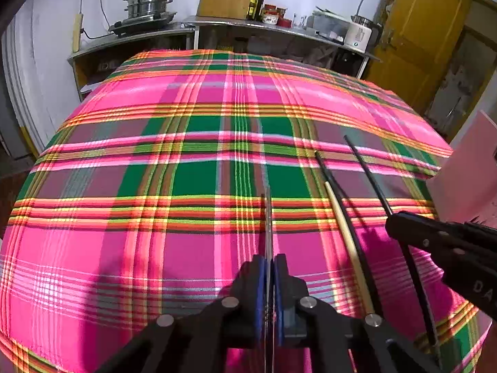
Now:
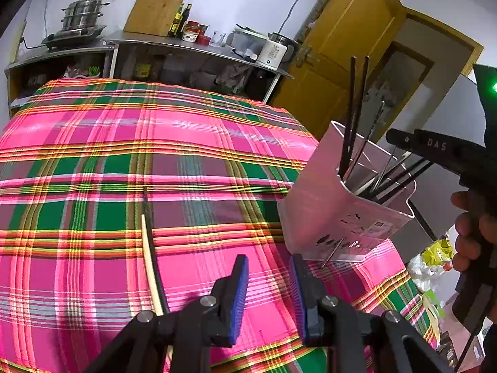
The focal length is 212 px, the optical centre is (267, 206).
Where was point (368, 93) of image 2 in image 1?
[445, 78]
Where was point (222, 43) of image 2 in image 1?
[303, 25]
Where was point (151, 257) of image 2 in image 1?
[349, 230]
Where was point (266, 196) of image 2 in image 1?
[417, 175]
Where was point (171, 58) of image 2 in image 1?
[254, 40]
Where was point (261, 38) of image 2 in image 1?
[343, 21]
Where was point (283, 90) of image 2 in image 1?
[372, 73]
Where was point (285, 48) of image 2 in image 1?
[370, 31]
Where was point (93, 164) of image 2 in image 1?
[245, 123]
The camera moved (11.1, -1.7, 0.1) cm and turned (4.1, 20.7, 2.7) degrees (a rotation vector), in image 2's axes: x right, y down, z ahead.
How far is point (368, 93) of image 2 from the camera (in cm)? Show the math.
Same point in image 1: (445, 78)
Lens distortion: too large to triangulate
Depth by eye ≈ 287.7 cm
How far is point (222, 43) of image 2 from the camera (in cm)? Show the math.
Same point in image 1: (303, 25)
Lens distortion: too large to triangulate
Depth by eye ≈ 110.7 cm
